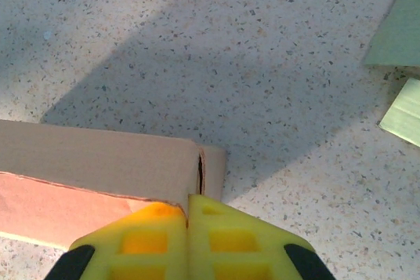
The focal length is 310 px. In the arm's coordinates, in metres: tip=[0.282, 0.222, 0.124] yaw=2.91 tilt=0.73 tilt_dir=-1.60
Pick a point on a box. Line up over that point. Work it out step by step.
Box: pixel (65, 158)
Going straight down, the gripper lands at: (218, 194)
Offset right in the picture ≈ -0.045 m
Offset up in the picture ≈ 0.017 m
Picture right, in the arm's axes = (cos(yaw), sin(yaw)) = (cos(2.91), sin(2.91)) = (-0.973, 0.230)
Picture up, in the arm's axes = (-sin(yaw), cos(yaw)) = (-0.230, -0.973)
Move = offset right × picture right + offset up × picture up = -0.045 × (-0.973, 0.230) + 0.017 × (-0.230, -0.973) = (0.040, -0.027) m
Target = tip + move = (0.282, 0.222) + (0.040, -0.027) = (0.322, 0.195) m
Distance to move = √(0.040² + (-0.027)²) = 0.048 m
Lined up before the move (within 0.02 m)? 0.048 ≥ 0.02, so no
